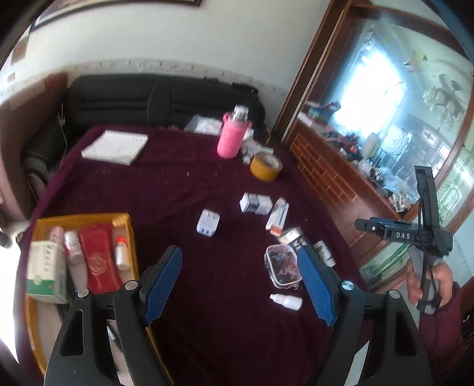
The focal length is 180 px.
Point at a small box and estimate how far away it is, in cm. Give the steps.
Position in the image: (256, 203)
Edges: (239, 201), (272, 206)
Span in pixels = √((272 − 239)² + (206 − 201)²) = 33 px
Physical span ≈ 8.9 cm
Depth = focal length × physical span ÷ span in pixels = 180 × 8.9 ÷ 33 = 48.5 cm
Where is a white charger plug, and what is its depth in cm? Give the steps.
Position in the image: (208, 226)
Edges: (198, 220), (217, 226)
Span in pixels = √((217 − 198)² + (226 − 220)²) = 20 px
Physical span ≈ 4.3 cm
Depth = focal length × physical span ÷ span in pixels = 180 × 4.3 ÷ 20 = 38.7 cm
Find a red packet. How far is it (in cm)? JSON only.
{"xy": [99, 257], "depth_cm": 23.2}
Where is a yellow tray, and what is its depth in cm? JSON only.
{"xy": [127, 225], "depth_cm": 29.0}
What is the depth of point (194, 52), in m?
1.18
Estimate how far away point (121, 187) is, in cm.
39.4
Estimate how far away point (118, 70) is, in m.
1.03
